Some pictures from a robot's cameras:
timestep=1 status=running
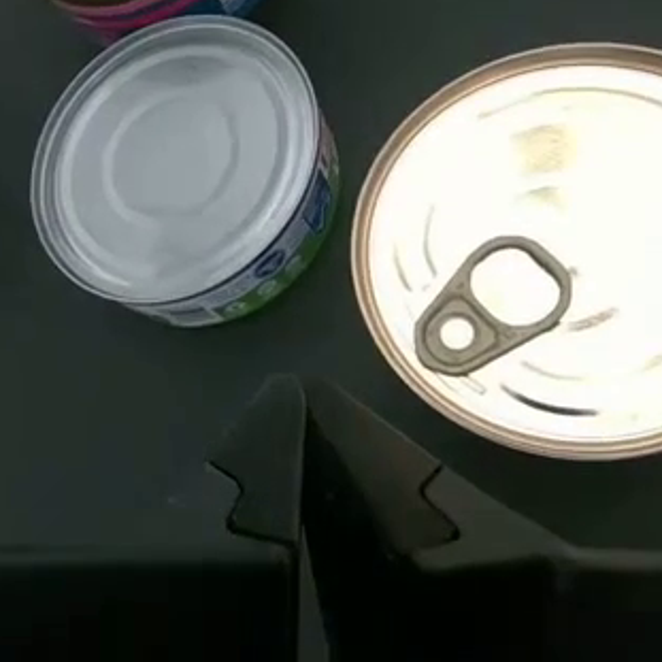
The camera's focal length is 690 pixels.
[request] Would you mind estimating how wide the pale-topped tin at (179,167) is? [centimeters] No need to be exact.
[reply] 9
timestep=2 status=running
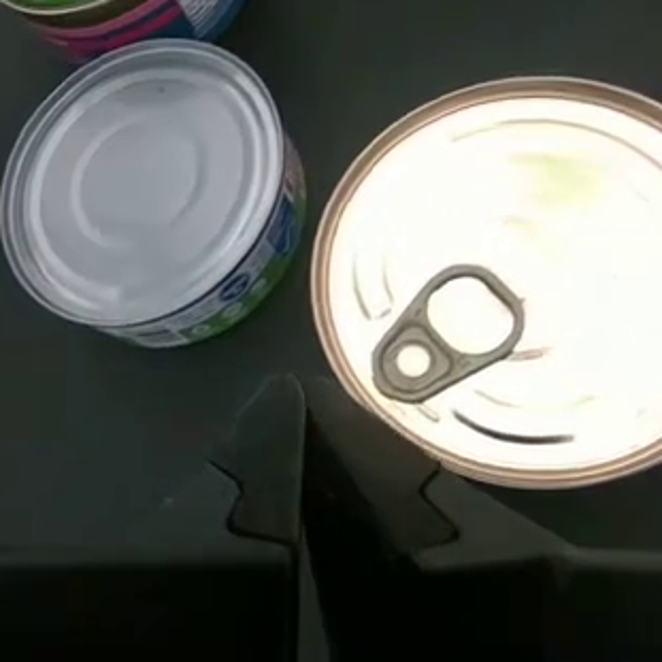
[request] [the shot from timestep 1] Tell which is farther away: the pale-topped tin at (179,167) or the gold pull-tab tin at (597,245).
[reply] pale-topped tin
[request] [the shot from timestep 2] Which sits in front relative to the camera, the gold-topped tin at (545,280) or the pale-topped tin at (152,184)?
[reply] gold-topped tin
